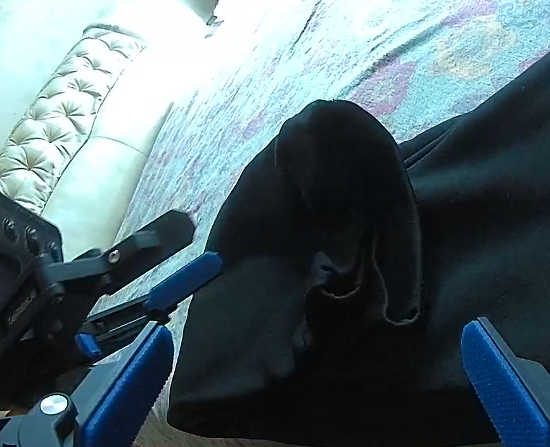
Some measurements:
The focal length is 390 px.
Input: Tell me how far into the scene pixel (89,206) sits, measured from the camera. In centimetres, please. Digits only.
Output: 118.6
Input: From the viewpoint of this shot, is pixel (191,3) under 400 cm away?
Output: yes
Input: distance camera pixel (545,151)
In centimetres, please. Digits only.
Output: 13.4
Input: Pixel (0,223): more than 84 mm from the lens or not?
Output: yes
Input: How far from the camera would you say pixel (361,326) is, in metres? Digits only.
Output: 0.183
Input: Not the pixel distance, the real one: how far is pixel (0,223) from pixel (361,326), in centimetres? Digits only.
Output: 18.8
